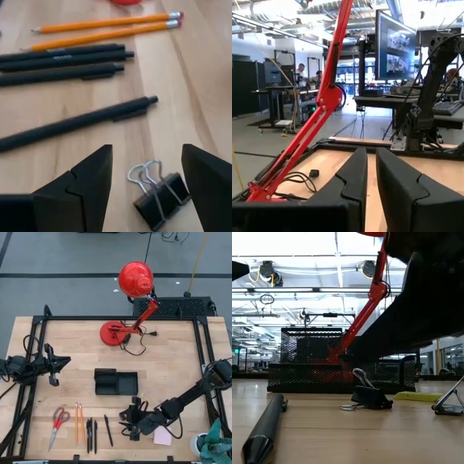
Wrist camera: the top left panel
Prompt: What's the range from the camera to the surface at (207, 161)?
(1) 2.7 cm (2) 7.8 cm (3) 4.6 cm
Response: 2

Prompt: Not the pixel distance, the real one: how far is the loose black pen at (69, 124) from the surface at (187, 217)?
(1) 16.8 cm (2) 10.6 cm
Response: 2

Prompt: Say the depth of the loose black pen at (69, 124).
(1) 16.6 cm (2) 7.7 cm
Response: 1

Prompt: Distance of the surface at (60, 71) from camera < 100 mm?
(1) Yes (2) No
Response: 2

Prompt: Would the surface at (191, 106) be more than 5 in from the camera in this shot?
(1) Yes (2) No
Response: 1

